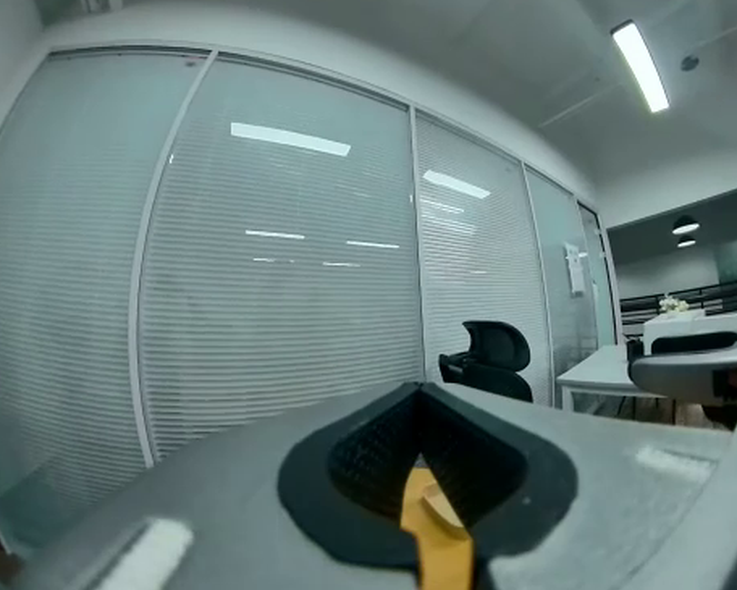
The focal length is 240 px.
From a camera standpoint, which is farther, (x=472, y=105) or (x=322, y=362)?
(x=472, y=105)

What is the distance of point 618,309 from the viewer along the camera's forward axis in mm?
2178

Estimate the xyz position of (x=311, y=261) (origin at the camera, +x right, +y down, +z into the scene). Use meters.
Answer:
(-0.209, -0.119, 0.878)

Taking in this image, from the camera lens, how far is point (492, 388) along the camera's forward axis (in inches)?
24.99

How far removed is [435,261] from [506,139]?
1338mm

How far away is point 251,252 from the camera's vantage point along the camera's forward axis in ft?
2.636

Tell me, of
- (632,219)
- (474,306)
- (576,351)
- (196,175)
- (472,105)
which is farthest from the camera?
(632,219)

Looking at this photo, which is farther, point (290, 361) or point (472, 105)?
point (472, 105)

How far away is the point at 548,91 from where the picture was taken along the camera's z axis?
1.553m

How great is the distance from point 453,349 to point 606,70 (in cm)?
308.3

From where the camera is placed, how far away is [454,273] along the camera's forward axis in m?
1.124

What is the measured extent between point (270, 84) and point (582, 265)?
278.9cm

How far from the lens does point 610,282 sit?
2.199 m

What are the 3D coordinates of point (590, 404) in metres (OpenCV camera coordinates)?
(1.972, 1.109, 1.616)

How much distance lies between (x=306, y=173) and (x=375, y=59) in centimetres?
93.0

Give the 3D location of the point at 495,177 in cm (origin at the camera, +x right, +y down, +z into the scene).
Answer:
(82.1, -77.6, 133.8)

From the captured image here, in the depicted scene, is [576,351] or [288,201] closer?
[288,201]

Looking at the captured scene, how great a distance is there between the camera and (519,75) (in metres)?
1.472

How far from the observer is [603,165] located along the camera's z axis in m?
2.075

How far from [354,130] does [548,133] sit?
7.784 ft

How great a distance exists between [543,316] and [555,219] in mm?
922

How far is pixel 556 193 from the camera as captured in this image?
5.640 feet

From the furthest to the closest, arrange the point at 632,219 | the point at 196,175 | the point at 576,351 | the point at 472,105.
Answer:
the point at 632,219 > the point at 576,351 > the point at 472,105 > the point at 196,175
